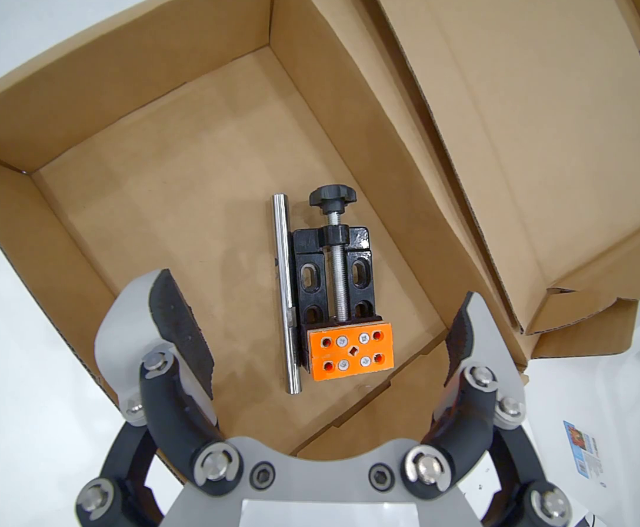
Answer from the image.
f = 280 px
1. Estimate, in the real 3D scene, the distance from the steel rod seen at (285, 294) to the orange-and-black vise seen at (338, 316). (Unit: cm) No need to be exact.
They're about 4 centimetres apart.
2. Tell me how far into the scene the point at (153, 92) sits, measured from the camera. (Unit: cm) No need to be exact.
Its depth is about 20 centimetres.
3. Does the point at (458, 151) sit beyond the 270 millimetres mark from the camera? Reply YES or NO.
NO
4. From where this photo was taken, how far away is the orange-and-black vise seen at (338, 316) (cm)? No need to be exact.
Looks like 20 centimetres.
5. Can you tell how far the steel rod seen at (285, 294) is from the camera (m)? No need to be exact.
It's roughly 0.21 metres from the lens.
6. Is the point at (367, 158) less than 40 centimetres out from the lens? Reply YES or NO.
YES
